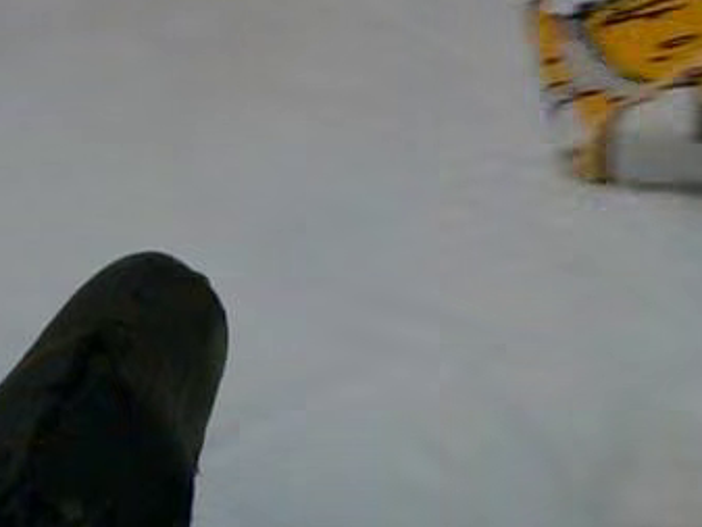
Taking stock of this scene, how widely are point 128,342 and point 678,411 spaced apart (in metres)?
0.29

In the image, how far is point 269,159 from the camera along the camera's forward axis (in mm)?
485

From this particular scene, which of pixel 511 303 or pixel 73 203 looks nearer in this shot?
pixel 511 303

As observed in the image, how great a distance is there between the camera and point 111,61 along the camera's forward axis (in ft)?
1.95

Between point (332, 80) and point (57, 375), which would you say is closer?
point (57, 375)

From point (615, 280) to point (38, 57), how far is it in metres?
0.43

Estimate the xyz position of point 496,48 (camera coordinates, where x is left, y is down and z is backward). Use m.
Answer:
(-0.103, -0.151, -0.585)

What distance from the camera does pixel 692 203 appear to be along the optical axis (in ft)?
1.37

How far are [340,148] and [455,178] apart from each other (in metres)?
0.07

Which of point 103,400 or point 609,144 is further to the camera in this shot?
point 609,144

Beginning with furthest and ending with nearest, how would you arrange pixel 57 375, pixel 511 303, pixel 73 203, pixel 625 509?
pixel 73 203 > pixel 511 303 > pixel 625 509 > pixel 57 375

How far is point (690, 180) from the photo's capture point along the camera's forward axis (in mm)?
416

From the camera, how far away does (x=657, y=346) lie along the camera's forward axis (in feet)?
1.15

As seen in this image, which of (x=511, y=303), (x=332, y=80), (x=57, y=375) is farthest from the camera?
(x=332, y=80)

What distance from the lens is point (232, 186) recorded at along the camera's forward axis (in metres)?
0.46

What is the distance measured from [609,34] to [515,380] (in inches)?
12.94

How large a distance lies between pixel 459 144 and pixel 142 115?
19.6cm

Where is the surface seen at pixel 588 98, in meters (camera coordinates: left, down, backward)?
(-0.147, -0.102, -0.510)

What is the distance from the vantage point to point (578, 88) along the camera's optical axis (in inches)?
20.65

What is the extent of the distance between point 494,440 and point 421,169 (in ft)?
0.61

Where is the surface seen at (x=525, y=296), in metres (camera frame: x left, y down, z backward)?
(-0.079, 0.015, -0.379)

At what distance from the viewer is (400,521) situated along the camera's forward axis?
314 millimetres

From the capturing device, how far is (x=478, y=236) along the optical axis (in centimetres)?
41.5
